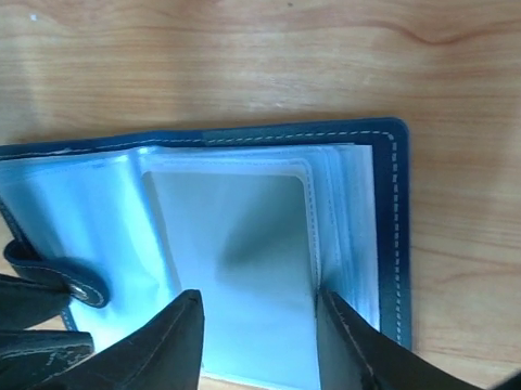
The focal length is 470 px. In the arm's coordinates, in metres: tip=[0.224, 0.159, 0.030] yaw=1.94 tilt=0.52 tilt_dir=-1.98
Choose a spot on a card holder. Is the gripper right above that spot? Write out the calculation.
Card holder: at (253, 213)
Going straight down, the gripper lands at: (253, 282)
Offset right in the image ~ 0.001 m
Offset up in the image ~ 0.027 m
Image right, in the arm's axes = (cos(yaw), sin(yaw)) = (cos(1.94), sin(1.94)) = (-0.361, 0.933)
Image up, in the arm's axes = (-sin(yaw), cos(yaw)) = (-0.933, -0.361)
Move = offset right * image right + offset up * image up = 0.001 * (-0.361, 0.933) + 0.027 * (-0.933, -0.361) = (-0.026, -0.009) m
New position = tip + move = (0.224, 0.159) + (-0.026, -0.009) = (0.198, 0.150) m
Length of the move = sqrt((-0.026)**2 + (-0.009)**2) = 0.028 m
Lined up (within 0.02 m)? 0.028 >= 0.02, so no
